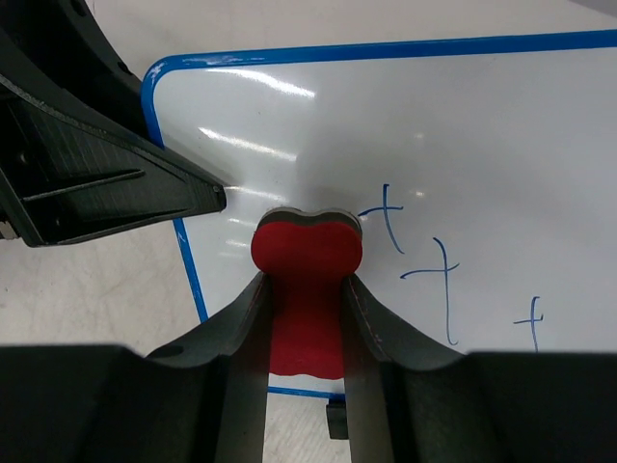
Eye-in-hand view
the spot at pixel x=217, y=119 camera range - 0.168 meters
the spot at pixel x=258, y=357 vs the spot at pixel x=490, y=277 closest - the spot at pixel x=258, y=357
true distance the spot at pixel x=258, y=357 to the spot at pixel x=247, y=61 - 0.117 meters
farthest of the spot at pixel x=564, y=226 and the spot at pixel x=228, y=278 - the spot at pixel x=228, y=278
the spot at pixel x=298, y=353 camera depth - 0.150 meters
